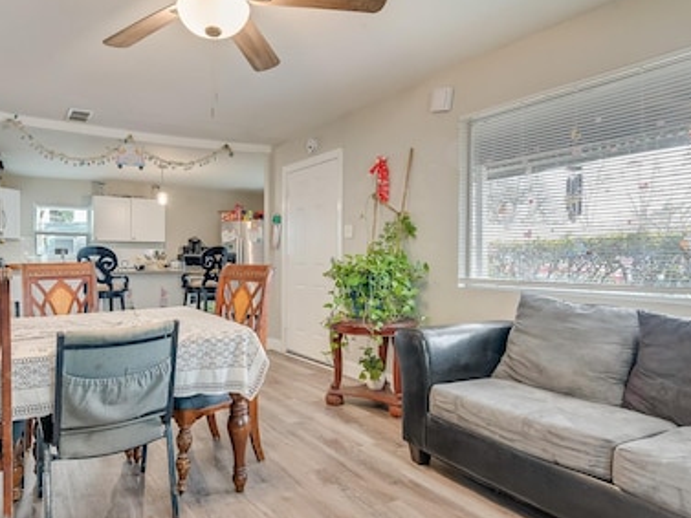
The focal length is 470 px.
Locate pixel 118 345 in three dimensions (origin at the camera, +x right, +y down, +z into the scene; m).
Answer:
(-0.83, 0.31, 1.60)

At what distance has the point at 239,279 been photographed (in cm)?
283

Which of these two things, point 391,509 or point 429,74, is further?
point 429,74

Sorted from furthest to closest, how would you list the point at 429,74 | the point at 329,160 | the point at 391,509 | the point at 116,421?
the point at 329,160, the point at 429,74, the point at 391,509, the point at 116,421

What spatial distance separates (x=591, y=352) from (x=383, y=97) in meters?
2.52

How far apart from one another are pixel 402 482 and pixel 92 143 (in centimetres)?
467

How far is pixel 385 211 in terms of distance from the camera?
160 inches

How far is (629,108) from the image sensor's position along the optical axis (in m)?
2.75

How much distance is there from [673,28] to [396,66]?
148 centimetres

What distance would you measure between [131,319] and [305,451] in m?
1.22

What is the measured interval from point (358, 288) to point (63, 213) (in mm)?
6373

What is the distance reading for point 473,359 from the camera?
2733 mm

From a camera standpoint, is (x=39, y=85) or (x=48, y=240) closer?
(x=39, y=85)

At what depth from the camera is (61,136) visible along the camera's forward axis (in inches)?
179

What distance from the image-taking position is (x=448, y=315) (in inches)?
140

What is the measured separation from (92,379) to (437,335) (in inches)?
67.8

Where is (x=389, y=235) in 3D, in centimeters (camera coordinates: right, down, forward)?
(31, -20, 393)

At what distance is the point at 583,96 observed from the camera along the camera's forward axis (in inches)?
115

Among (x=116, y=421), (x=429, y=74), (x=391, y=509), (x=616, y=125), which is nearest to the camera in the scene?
(x=116, y=421)

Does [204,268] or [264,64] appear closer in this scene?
[264,64]

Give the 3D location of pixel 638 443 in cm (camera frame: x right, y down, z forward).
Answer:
(101, 66, 191)

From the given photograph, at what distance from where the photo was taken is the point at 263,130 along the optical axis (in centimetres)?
487

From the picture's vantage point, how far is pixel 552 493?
2039 millimetres
